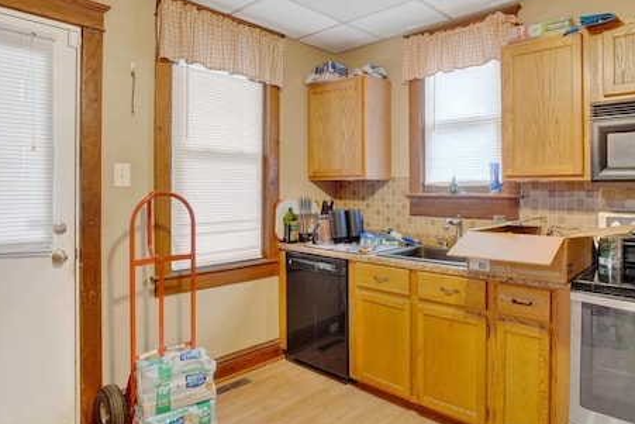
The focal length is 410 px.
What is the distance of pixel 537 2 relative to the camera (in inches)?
92.5

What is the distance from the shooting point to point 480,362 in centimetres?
209

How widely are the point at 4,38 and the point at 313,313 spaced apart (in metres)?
2.31

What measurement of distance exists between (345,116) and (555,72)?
1.54m

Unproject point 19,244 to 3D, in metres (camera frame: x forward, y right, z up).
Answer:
(2.25, -1.45, -0.15)

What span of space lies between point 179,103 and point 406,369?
218 centimetres

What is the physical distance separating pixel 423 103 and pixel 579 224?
1.37 m

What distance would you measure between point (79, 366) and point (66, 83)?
1.52 m

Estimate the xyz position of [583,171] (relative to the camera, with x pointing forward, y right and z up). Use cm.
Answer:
(196, 137, 21)

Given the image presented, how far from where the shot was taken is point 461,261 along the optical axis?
103 inches

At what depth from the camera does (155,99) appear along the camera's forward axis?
2.62m

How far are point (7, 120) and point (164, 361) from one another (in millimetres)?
1426

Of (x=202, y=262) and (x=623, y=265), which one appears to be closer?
(x=623, y=265)

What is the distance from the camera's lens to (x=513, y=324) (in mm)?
1948

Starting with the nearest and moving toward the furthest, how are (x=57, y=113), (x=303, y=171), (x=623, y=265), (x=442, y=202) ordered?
(x=623, y=265) < (x=57, y=113) < (x=442, y=202) < (x=303, y=171)

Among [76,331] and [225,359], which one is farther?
[225,359]

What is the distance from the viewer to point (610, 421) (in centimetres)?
164

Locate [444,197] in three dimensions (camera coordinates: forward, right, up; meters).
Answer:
(2.87, 0.92, 0.10)

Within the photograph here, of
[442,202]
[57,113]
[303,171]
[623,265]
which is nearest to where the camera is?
[623,265]

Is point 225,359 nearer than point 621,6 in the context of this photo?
No

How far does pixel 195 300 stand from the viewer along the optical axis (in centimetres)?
264

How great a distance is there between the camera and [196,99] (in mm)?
2835

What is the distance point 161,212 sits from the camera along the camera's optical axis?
2.69m
